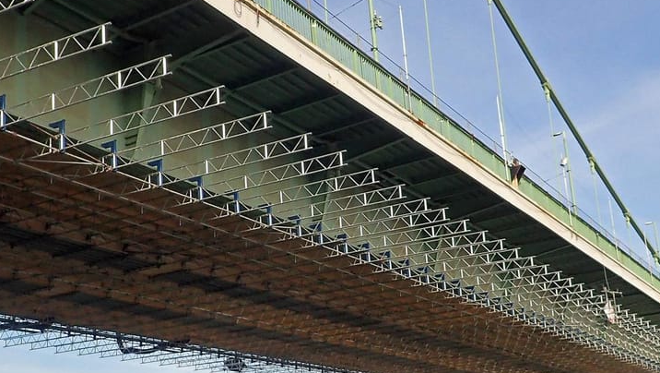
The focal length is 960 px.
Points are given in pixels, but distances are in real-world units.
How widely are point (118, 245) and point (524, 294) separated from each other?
22379 mm

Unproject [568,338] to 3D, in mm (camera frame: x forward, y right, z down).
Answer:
(53382, 12817, 8157)

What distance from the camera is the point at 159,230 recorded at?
28.6 m

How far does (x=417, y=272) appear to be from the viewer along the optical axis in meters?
36.2

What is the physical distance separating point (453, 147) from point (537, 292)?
18299 millimetres

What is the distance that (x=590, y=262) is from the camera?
45.7 m

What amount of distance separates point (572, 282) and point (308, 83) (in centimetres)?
2998

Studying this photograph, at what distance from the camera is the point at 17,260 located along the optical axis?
31113mm

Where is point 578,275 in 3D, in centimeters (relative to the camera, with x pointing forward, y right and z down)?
(4874, 1224, 437)

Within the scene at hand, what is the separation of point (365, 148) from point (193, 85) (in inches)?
300

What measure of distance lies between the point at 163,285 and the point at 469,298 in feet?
42.7

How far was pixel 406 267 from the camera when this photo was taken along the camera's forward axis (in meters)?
35.2

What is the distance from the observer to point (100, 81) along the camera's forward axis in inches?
793

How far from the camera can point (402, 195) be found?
3310 cm

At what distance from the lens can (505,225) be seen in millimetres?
38854

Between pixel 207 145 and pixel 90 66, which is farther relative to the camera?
pixel 207 145

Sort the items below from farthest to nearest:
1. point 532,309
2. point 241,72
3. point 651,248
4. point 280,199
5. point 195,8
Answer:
point 651,248
point 532,309
point 280,199
point 241,72
point 195,8

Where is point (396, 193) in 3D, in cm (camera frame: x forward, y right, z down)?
(3270, 224, 22)

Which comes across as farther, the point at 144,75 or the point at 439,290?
the point at 439,290

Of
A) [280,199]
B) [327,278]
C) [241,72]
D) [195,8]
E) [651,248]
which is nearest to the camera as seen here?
[195,8]

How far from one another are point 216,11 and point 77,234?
473 inches

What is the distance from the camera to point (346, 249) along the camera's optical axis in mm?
31286
